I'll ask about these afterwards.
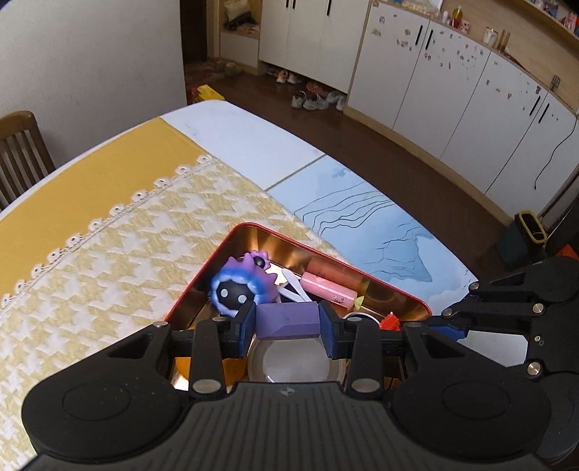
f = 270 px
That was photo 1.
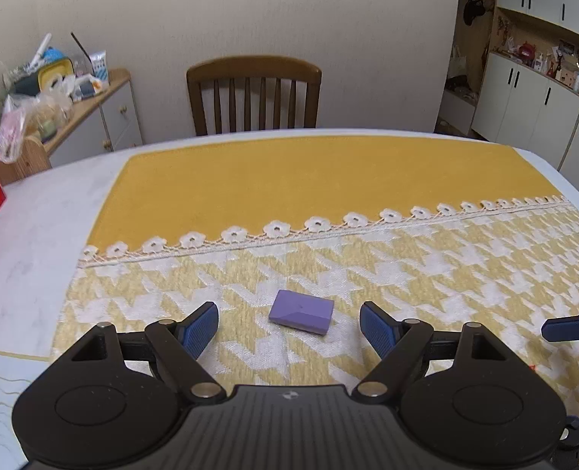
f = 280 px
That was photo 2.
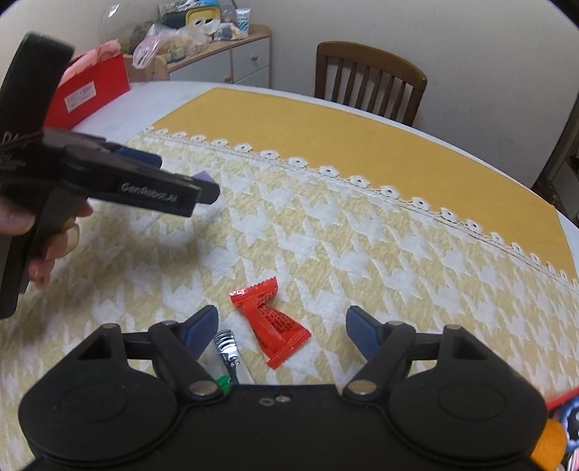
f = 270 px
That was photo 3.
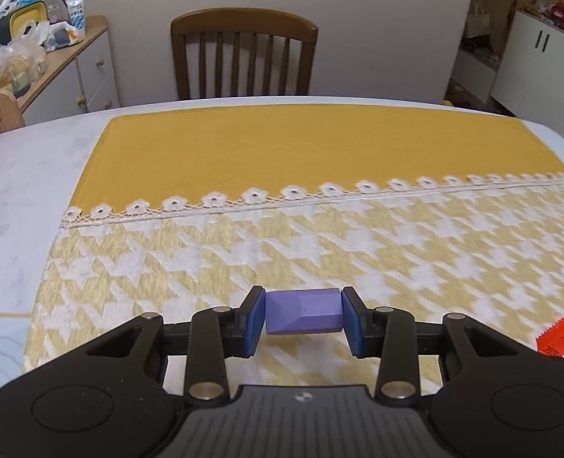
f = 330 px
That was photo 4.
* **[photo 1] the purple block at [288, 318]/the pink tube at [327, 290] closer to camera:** The purple block
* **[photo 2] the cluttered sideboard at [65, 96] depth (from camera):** 436 mm
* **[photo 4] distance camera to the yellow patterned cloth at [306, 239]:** 254 mm
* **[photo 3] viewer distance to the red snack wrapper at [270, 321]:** 165 mm
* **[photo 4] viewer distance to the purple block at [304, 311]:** 134 mm
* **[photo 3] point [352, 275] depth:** 205 mm
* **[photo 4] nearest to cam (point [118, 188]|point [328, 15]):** Point [118, 188]
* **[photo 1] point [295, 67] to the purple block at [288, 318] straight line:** 2345 mm
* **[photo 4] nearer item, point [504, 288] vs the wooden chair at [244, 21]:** Point [504, 288]
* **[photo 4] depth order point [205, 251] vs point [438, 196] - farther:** Point [438, 196]
